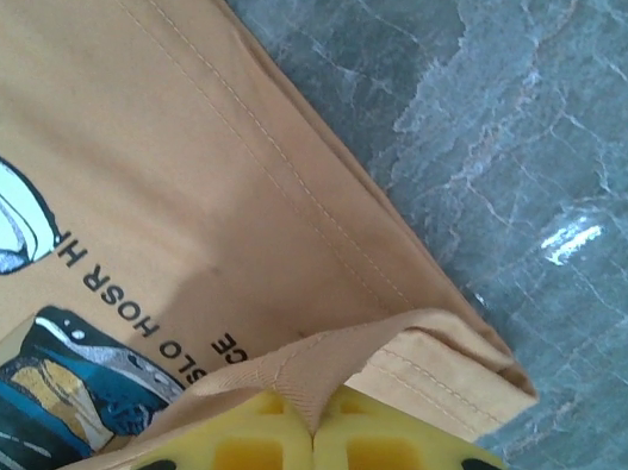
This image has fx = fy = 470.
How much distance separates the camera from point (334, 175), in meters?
About 0.129m
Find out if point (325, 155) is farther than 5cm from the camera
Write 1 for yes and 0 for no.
1
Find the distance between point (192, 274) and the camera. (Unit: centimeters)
About 14.3cm
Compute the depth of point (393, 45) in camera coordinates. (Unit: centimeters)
About 11.7cm
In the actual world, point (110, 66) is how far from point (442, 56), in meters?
About 0.088m
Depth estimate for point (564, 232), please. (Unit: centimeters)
About 13.0cm
